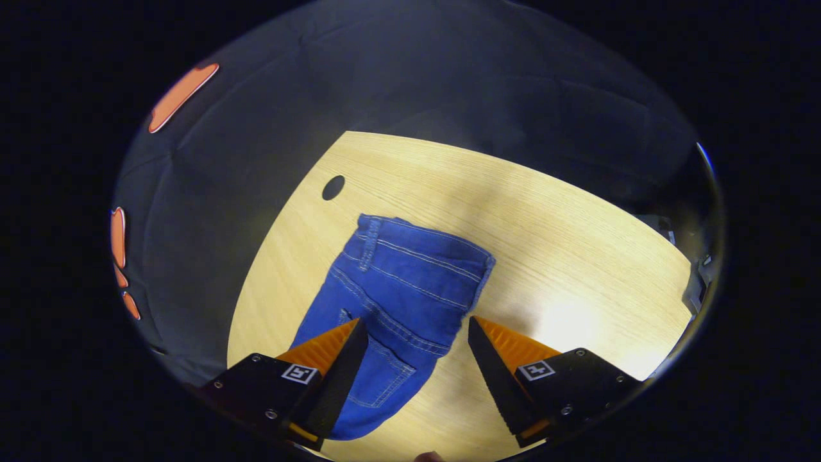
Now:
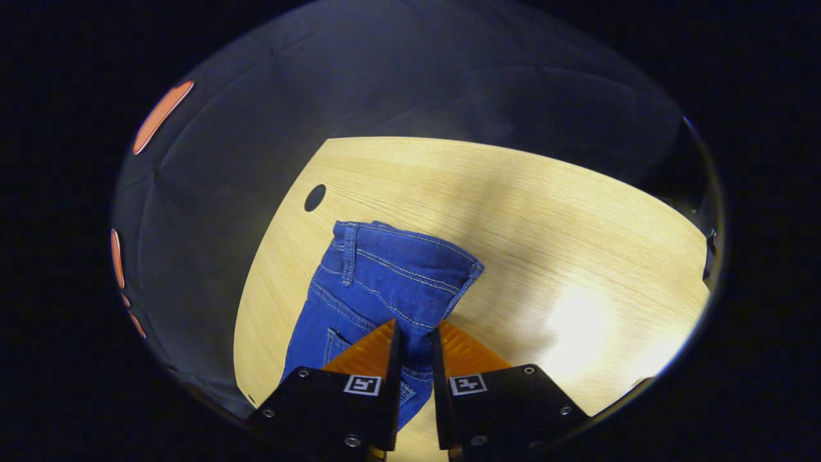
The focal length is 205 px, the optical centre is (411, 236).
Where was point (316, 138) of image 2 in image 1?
[335, 130]
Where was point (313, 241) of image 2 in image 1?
[331, 228]
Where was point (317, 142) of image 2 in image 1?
[335, 133]
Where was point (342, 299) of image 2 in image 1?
[359, 283]
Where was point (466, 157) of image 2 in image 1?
[481, 168]
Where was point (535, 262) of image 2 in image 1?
[529, 266]
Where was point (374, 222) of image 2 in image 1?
[396, 218]
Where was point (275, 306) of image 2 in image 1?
[284, 288]
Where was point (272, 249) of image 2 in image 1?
[285, 233]
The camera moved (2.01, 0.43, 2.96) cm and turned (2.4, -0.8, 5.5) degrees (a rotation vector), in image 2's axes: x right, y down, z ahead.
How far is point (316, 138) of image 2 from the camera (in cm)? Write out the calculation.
Match in image 1: (335, 130)
Lens distortion: too large to triangulate
Estimated depth ≈ 36.5 cm
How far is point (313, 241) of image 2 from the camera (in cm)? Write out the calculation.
Match in image 1: (331, 228)
Lens distortion: too large to triangulate
Estimated depth ≈ 26.8 cm
